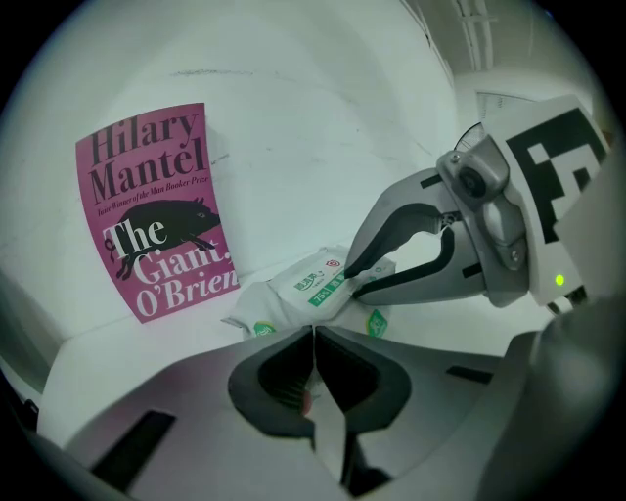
Q: Check if the spot at (x=321, y=317) is closer to camera than the spot at (x=253, y=255).
A: yes
Q: What depth does the camera see the spot at (x=298, y=159) at?
A: Somewhere near 216 mm.
Q: Can you tell if the spot at (x=403, y=317) is closer to the camera than the spot at (x=424, y=154)?
A: yes
Q: How far apart are the spot at (x=298, y=159) and the spot at (x=293, y=316) in real space, point to point?
A: Looks like 226 mm.
Q: Along the viewing direction, how far away is the spot at (x=293, y=316)?
A: Around 123 mm.
